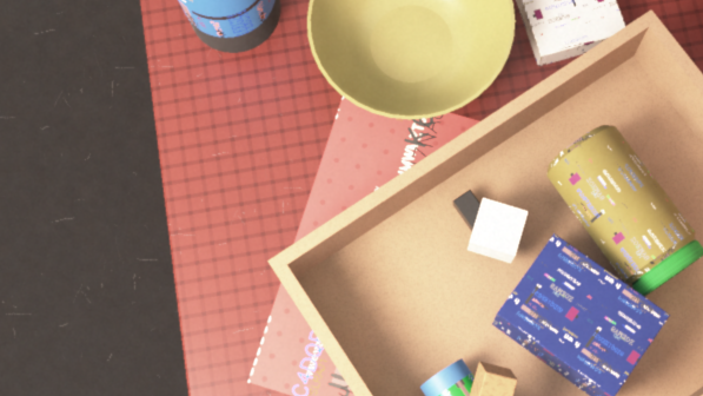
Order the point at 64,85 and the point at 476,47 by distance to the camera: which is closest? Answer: the point at 476,47
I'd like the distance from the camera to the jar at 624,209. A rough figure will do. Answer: approx. 95 centimeters
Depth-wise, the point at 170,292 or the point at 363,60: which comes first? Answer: the point at 363,60
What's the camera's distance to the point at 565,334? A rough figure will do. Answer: approx. 93 centimeters
